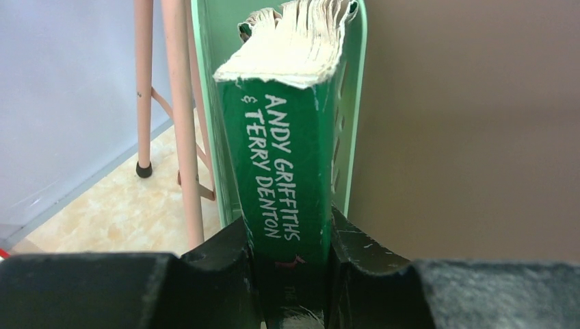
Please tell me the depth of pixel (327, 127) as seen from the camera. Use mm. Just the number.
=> 61
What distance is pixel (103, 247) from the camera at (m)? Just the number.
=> 0.331
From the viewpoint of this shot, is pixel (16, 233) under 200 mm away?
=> No
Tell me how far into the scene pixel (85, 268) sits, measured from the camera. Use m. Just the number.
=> 0.033
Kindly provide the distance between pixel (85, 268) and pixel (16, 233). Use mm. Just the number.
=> 436
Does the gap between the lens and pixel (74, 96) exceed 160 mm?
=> Yes
